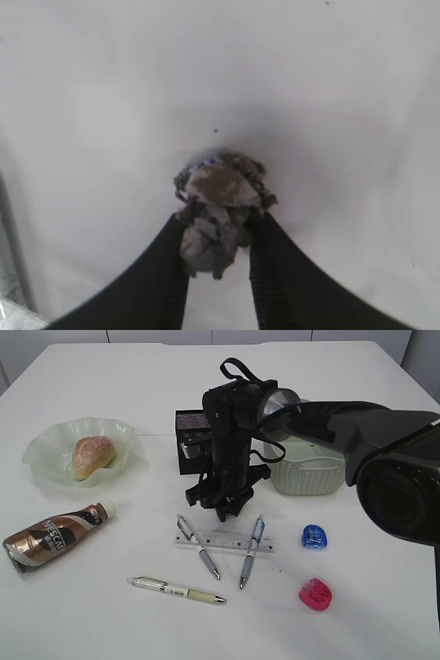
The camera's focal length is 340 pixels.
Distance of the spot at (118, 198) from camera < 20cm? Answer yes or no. Yes
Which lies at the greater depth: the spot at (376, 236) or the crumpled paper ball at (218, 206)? I think the spot at (376, 236).
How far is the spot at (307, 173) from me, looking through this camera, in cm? Approximately 12cm.
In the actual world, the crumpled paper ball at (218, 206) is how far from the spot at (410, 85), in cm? Around 7cm.
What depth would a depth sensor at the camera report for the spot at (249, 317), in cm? The camera is 13cm from the spot at (249, 317).
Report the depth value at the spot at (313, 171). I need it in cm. About 12cm from the camera.
